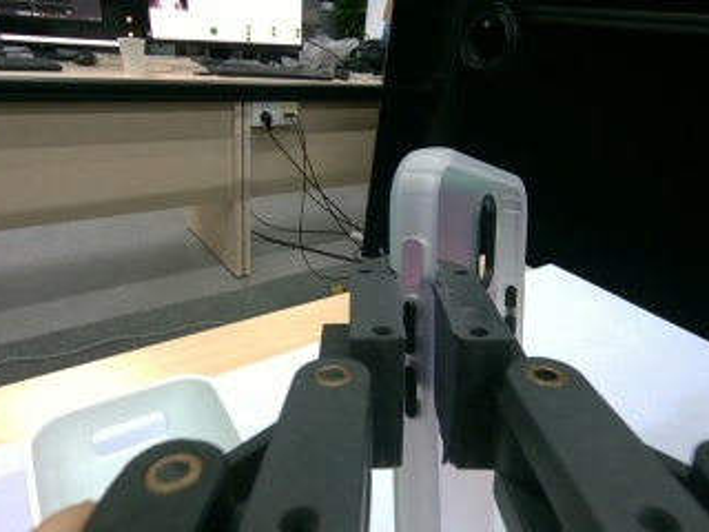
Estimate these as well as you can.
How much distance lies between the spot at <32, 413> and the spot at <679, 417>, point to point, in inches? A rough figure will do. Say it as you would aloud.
twenty-three inches
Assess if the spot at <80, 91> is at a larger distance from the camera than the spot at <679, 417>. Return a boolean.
true
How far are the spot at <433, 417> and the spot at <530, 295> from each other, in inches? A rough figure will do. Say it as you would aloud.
twenty-two inches
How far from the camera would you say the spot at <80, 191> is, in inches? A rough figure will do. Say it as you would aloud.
fifty-six inches
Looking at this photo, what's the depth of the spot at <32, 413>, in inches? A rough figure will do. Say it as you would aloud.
sixteen inches
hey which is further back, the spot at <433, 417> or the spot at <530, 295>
the spot at <530, 295>
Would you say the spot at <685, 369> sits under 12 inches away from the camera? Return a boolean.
false
